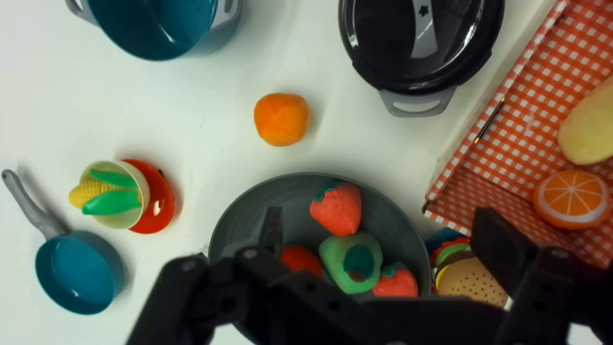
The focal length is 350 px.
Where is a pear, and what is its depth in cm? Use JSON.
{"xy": [352, 256], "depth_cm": 33.4}
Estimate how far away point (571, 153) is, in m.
0.308
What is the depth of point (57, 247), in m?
0.467
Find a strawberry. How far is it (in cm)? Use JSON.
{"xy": [341, 211], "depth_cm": 34.7}
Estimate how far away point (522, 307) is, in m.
0.083
